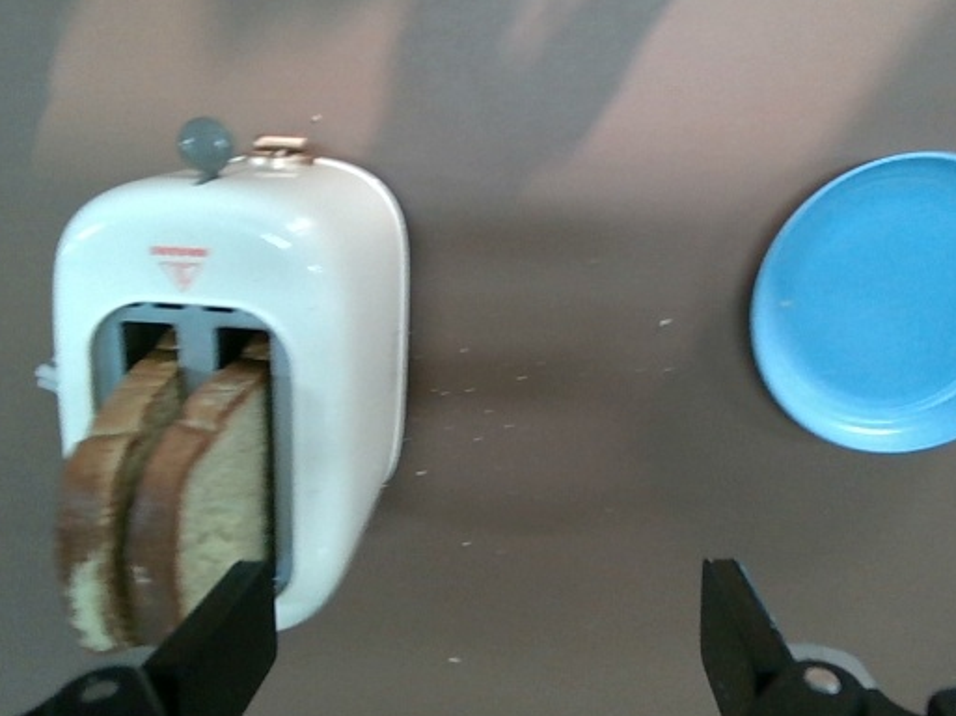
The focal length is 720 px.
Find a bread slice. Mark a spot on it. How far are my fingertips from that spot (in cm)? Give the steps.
Where the fingertips would meet: at (491, 573), depth ≈ 16.4 cm
Bread slice: at (103, 470), depth ≈ 26.4 cm
Forward = object depth − fingertip depth = 26.4 − 16.4 = 10.0 cm
Right of the fingertips ≈ -14.9 cm
Down from the fingertips ≈ 0.0 cm
Straight-line distance = √(forward² + right² + down²) = √(10.0² + (-14.9)² + 0.0²) = 17.9 cm
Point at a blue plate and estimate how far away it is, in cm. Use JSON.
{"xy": [910, 301], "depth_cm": 47.6}
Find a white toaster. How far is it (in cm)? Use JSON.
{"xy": [284, 245], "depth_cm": 30.6}
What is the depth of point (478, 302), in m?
0.481
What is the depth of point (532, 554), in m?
0.528
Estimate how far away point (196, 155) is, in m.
0.313
